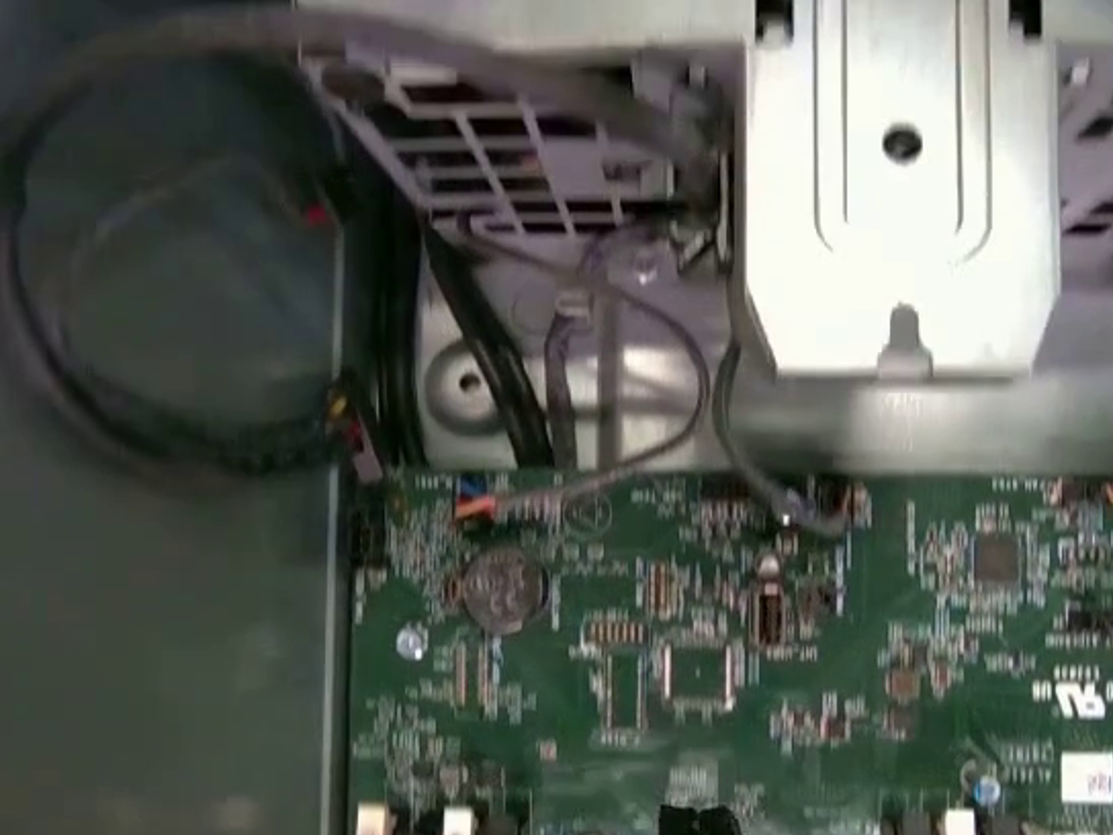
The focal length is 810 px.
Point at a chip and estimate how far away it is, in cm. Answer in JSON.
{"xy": [995, 553], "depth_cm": 20.0}
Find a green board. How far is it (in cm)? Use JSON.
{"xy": [1017, 653], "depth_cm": 19.9}
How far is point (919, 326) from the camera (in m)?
0.122
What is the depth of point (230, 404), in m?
0.153
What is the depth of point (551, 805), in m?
0.202
